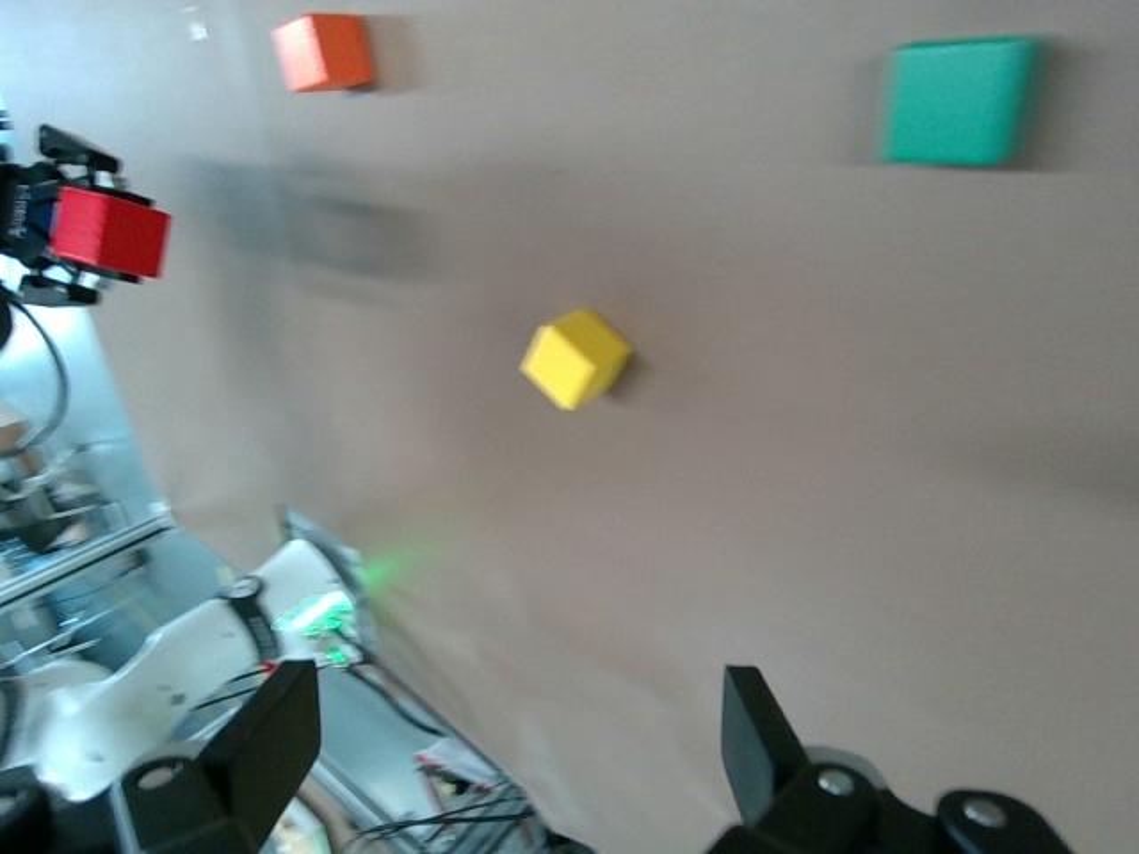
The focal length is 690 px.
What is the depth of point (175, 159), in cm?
85.1
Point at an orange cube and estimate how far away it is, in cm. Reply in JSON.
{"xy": [323, 48], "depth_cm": 55.4}
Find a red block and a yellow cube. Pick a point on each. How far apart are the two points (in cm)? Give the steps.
Red block: pixel (100, 230), depth ~ 51.7 cm
Yellow cube: pixel (575, 360), depth ~ 49.7 cm
Gap in the image plane ~ 37.4 cm
Depth gap = 51.7 - 49.7 = 2.0 cm
Distance = sqrt(gap in the image plane**2 + depth gap**2) = sqrt(37.4**2 + 2.0**2) = 37.5 cm
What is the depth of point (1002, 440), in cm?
38.2
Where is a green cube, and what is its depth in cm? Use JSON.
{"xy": [958, 93], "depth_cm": 29.1}
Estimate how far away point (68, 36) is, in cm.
90.7
